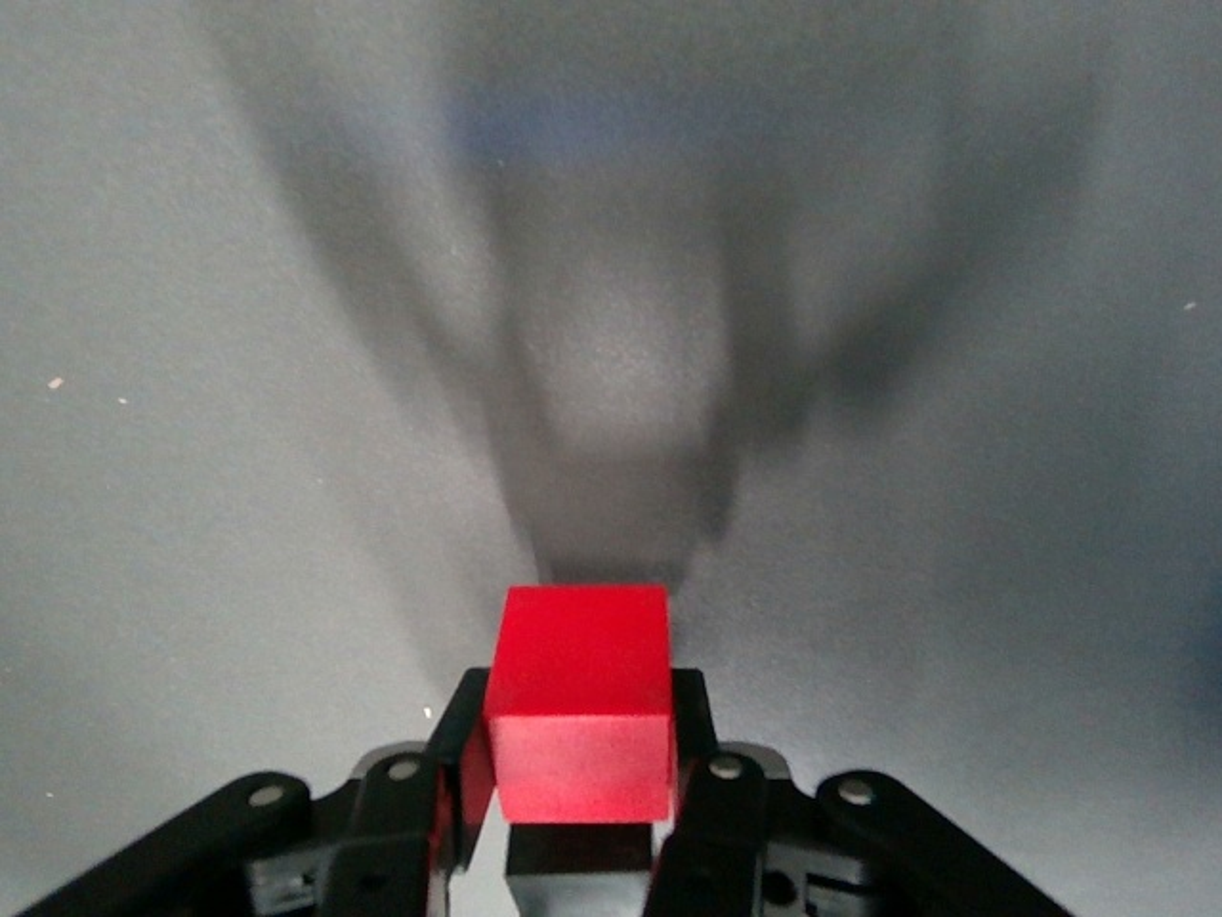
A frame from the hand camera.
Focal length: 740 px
The width across the red cube at x=577, y=700 works out to 35mm.
